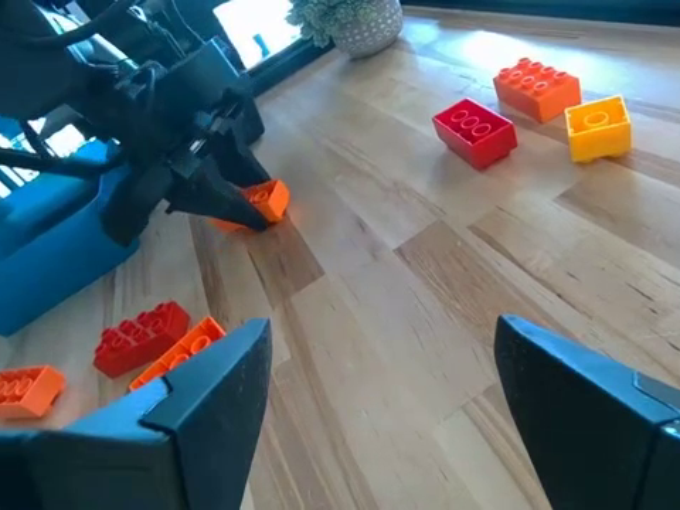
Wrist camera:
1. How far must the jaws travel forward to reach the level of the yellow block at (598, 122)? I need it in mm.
Approx. 186 millimeters.
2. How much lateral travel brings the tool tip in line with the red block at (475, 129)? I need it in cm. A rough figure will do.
For the red block at (475, 129): 8 centimeters right.
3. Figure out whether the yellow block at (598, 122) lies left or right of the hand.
Right, that's it.
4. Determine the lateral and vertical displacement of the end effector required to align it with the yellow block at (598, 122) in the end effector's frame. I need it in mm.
It's 140 millimeters right and 34 millimeters up in the gripper's frame.
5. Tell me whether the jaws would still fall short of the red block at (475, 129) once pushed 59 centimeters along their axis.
Nope.
